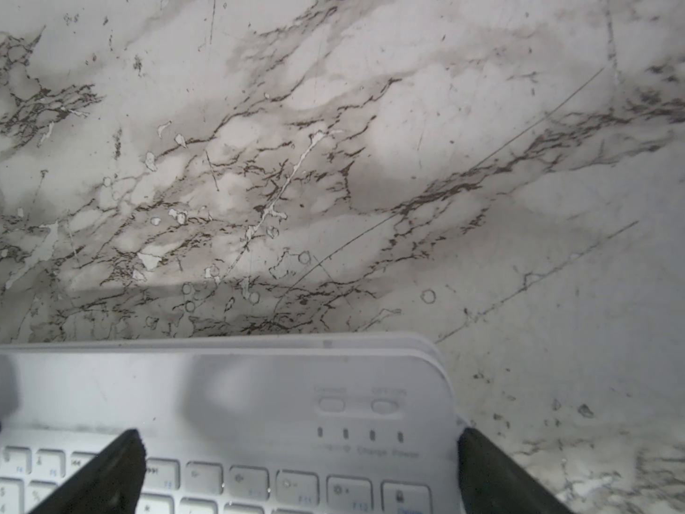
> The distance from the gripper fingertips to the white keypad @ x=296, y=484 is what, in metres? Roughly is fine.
0.01
